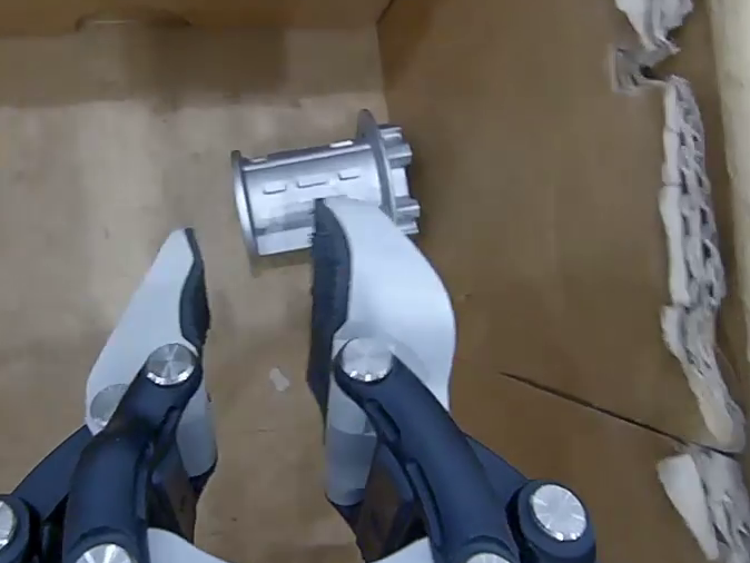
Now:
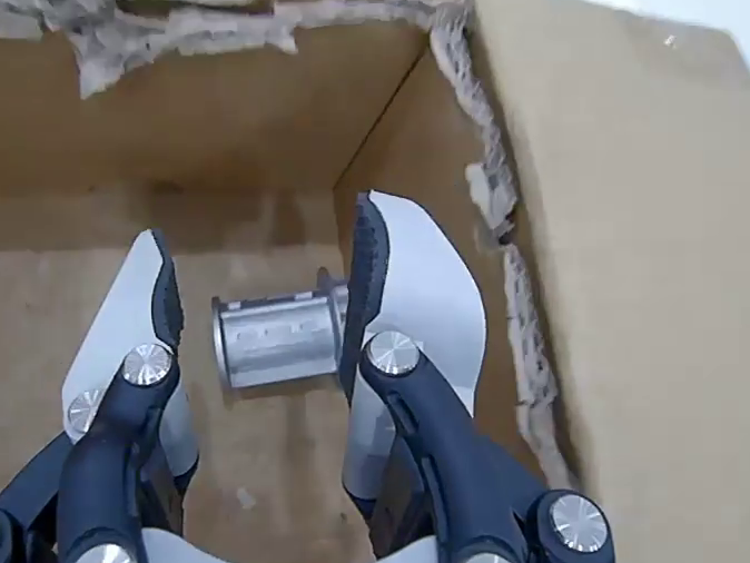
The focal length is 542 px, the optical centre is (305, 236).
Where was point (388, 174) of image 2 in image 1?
out of view
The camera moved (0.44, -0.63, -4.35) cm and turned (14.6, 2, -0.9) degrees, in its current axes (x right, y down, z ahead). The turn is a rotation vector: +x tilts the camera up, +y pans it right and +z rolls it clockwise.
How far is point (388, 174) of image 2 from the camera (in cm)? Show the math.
Match in image 1: out of view, so can't triangulate
Depth ≈ 22.5 cm
